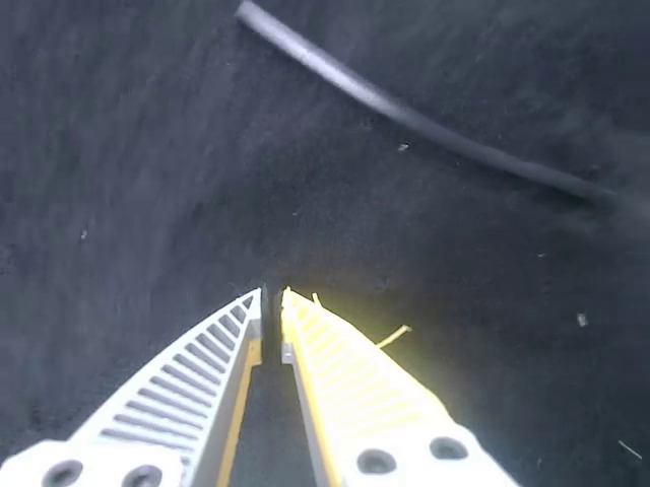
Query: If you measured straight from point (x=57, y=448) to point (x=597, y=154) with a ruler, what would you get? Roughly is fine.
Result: Straight line: 5 in.
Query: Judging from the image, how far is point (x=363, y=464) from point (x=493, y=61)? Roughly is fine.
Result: Straight line: 4 in.
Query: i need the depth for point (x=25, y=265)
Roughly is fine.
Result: About 5 in from the camera.
